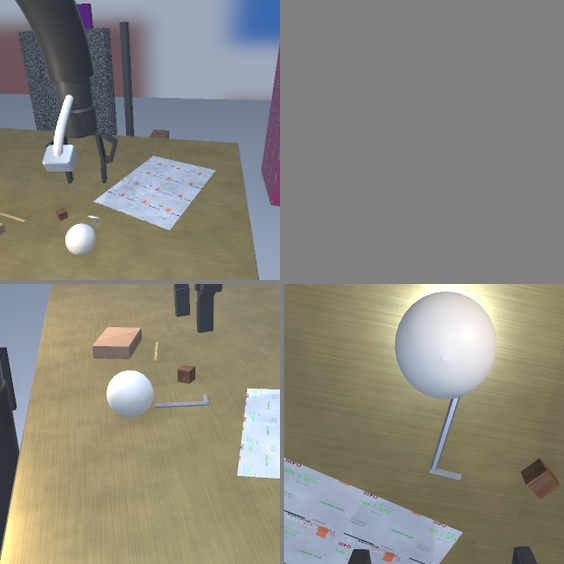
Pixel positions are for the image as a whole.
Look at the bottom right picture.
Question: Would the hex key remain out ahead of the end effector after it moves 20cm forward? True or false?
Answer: False.

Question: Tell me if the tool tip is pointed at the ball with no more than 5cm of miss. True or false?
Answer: False.

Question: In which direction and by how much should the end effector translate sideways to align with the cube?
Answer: Right by 7.3cm.

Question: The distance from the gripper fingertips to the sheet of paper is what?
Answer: About 18.6cm.

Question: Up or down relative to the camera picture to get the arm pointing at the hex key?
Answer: Up.

